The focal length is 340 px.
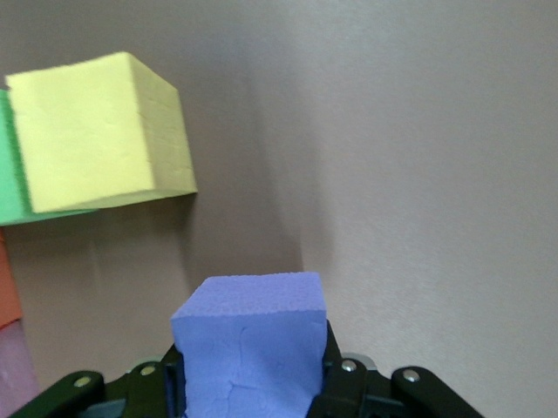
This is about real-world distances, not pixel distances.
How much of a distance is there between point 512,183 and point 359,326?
0.125 m

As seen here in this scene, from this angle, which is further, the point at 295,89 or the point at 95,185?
the point at 295,89

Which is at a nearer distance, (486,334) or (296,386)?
(296,386)

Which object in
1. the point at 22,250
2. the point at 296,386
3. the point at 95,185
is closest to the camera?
the point at 296,386

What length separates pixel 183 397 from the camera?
127 mm

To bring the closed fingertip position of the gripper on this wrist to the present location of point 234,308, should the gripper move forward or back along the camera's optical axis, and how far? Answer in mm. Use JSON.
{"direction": "back", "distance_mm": 37}

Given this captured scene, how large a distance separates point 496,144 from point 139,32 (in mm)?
227

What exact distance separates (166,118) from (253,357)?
0.431 ft

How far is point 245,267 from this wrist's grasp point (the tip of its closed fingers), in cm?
5.5

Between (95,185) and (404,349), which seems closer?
(95,185)

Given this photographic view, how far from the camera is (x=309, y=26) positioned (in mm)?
201

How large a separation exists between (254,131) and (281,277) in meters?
0.095

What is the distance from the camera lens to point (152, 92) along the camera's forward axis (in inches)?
6.66

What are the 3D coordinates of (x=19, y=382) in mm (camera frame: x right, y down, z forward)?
(-177, 117, 227)

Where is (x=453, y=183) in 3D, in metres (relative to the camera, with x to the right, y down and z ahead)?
(0.103, -0.016, 0.200)

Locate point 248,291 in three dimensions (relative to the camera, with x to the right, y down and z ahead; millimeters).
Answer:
(-14, 35, 145)

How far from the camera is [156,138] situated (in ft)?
0.538

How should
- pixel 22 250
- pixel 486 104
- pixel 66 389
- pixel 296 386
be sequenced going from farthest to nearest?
pixel 22 250 > pixel 486 104 > pixel 296 386 > pixel 66 389

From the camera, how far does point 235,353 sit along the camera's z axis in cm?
12.3

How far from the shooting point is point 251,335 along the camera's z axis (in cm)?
12.2

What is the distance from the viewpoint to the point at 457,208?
20.1 cm

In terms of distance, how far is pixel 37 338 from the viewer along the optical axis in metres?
0.225

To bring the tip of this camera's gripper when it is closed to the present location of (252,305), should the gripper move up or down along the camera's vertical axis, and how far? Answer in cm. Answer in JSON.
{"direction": "up", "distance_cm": 2.3}

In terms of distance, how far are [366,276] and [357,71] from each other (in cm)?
12.4

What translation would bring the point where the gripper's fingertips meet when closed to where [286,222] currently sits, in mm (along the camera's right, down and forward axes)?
(14, -52, 45)

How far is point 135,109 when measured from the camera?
0.490ft

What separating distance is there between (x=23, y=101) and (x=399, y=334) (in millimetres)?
236
